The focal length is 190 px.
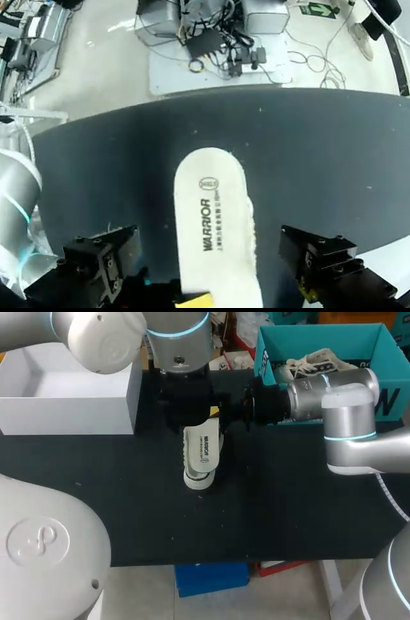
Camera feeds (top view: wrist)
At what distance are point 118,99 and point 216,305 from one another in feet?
4.130

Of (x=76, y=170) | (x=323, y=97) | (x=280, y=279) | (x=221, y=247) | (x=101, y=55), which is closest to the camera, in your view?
(x=221, y=247)

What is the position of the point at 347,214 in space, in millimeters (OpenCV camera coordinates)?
(307, 127, 318)

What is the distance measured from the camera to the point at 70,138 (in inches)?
15.73

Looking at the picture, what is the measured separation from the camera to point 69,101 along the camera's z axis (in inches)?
48.34

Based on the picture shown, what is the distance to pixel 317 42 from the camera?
0.960 m

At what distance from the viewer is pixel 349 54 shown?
92.4 cm

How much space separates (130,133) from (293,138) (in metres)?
0.318

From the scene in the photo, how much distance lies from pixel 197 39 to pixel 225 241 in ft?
3.485

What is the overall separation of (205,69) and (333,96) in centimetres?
80.5

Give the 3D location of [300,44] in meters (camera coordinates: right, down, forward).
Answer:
(0.606, -0.708, 0.978)

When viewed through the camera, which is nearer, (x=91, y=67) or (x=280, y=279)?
(x=280, y=279)

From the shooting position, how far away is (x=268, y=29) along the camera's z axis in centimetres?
86.4

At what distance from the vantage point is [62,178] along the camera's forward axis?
1.352 ft

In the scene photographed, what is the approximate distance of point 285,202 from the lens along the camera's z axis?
13.28 inches

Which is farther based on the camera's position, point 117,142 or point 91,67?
point 91,67

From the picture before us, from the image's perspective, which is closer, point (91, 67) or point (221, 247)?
point (221, 247)

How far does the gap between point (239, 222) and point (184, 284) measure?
0.090 meters

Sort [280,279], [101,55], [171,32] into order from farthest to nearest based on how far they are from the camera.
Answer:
[101,55] → [171,32] → [280,279]

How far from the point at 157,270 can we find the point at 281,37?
1230 mm

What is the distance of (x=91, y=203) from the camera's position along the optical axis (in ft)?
1.312

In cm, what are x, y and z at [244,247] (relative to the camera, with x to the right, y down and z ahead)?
(3.8, 8.7, 16.4)

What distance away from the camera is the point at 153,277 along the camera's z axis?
390 mm
